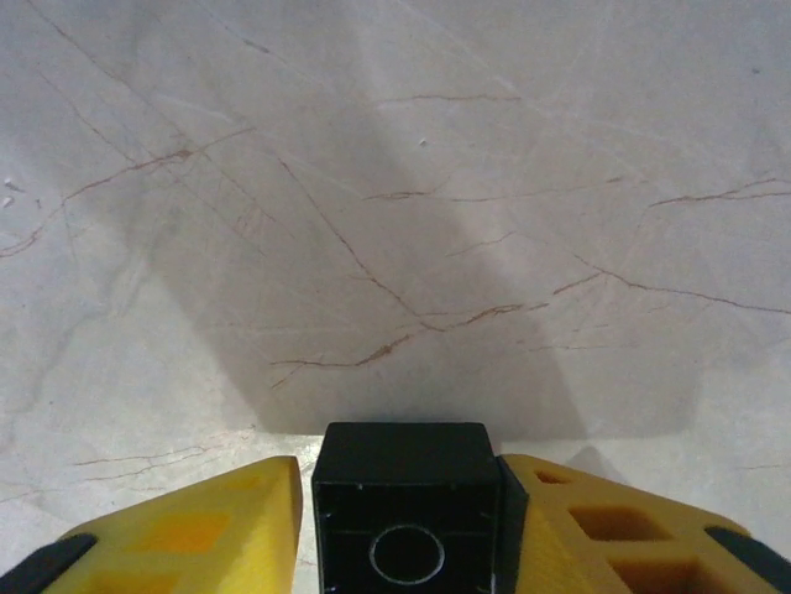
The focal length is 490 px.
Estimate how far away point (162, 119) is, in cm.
8.9
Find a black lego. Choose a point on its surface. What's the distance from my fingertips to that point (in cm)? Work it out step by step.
Where the fingertips would meet: at (397, 482), depth ≈ 9.3 cm
Black lego: at (407, 496), depth ≈ 8.2 cm
Ahead = object depth − fingertip depth = 8.2 − 9.3 = -1.1 cm
Right of the fingertips ≈ 0.1 cm
Down from the fingertips ≈ -0.2 cm
Straight-line distance = √(ahead² + right² + down²) = √((-1.1)² + 0.1² + (-0.2)²) = 1.1 cm
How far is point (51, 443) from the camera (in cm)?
10.8
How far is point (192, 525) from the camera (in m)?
0.071
